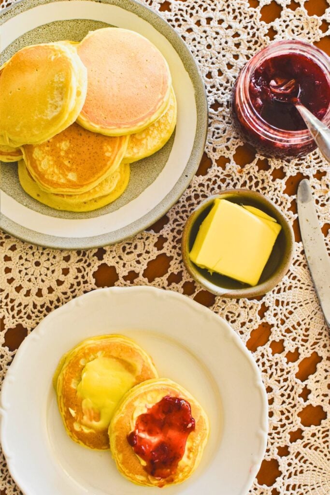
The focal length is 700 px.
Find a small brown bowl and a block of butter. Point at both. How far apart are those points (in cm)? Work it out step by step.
Small brown bowl: pixel (272, 264), depth: about 53.0 cm
Block of butter: pixel (235, 241), depth: about 51.5 cm
Offset across the image: about 3.4 cm
Depth offset = 53.0 - 51.5 = 1.5 cm
Distance = sqrt(offset across the image^2 + depth offset^2) = sqrt(3.4^2 + 1.5^2) = 3.7 cm
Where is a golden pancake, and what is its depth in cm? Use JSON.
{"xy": [97, 385], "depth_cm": 51.9}
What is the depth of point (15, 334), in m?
0.54
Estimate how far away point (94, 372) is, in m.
0.52
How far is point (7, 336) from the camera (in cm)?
54.2
